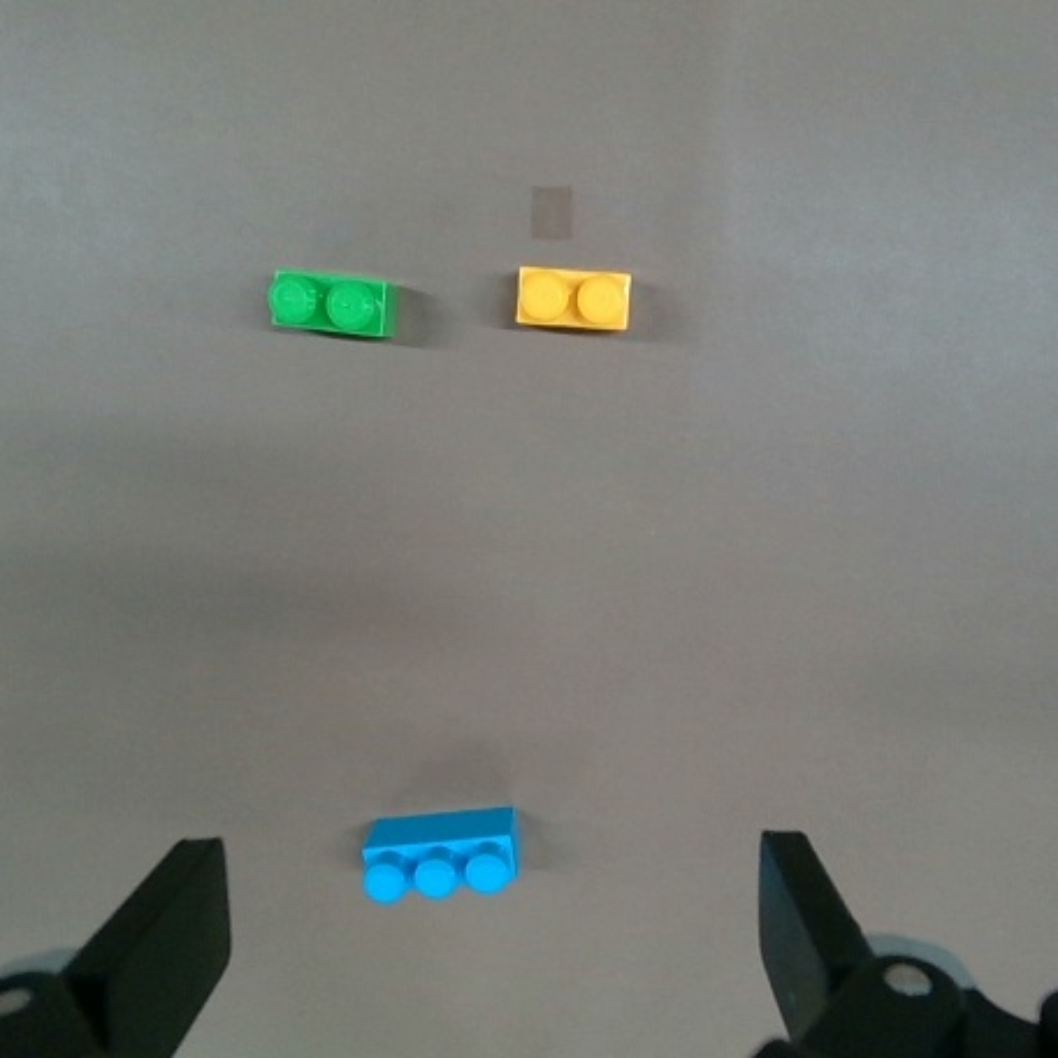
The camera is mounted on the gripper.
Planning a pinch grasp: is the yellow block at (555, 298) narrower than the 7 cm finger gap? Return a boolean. true
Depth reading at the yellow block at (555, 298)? 48.9 cm
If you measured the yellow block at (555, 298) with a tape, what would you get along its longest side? 5.9 cm
